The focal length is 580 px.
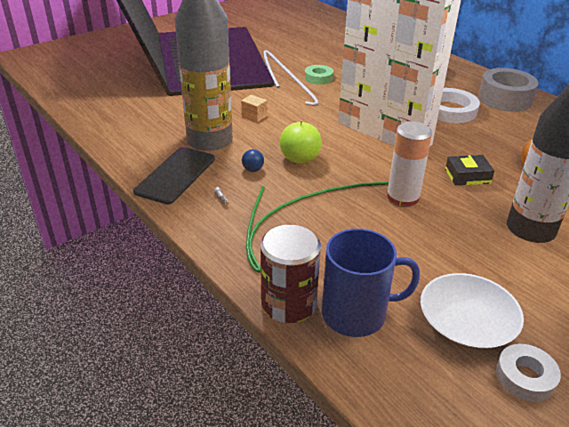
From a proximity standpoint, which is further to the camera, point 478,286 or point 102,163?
point 102,163

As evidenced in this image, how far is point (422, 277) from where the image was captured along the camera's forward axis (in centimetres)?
82.7

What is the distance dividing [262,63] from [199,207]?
553 mm

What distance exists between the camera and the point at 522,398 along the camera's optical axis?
66.9 centimetres

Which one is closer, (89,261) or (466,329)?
(466,329)

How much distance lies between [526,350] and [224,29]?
26.29 inches

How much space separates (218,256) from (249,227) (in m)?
0.076

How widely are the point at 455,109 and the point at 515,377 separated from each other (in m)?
0.649

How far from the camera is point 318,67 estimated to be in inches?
52.93

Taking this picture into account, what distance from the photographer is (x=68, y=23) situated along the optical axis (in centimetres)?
150.4

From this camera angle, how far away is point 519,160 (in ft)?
3.527

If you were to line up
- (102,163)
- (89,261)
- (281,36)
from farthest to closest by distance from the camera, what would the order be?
(89,261) > (281,36) > (102,163)

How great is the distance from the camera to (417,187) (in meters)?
0.932

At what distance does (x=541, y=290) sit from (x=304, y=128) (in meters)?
0.461

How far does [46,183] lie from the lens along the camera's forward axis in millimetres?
1689

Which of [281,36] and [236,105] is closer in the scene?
[236,105]

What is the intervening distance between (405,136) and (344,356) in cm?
35.1

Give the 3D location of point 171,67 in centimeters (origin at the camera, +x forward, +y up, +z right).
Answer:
(134.9, 33.8, -26.2)

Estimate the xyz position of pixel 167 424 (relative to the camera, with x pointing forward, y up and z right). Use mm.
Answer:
(1333, -481, -267)

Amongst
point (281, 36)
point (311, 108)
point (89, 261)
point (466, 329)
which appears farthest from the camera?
point (89, 261)

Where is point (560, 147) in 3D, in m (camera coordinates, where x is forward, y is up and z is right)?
(0.792, 0.090, 0.374)

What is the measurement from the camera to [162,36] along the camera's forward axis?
1495 mm

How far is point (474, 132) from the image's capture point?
115.6 cm
